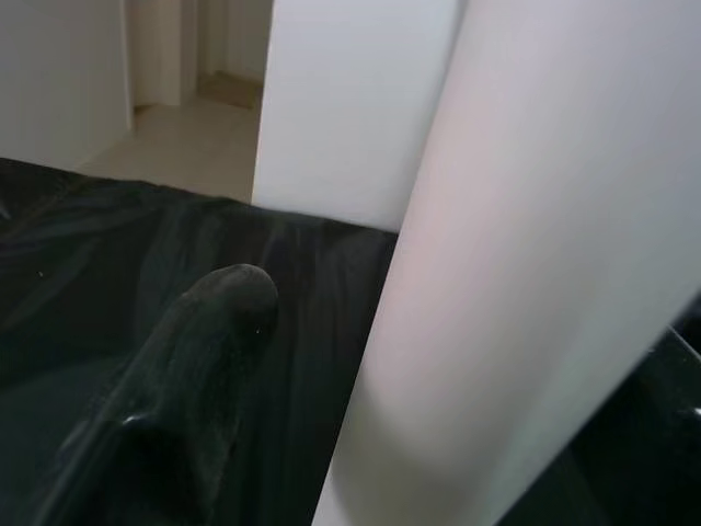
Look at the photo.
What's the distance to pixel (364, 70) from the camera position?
About 51.7 centimeters
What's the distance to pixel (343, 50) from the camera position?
About 50.7 centimeters
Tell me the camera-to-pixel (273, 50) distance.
About 50.9 centimeters
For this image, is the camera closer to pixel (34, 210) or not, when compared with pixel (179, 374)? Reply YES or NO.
NO
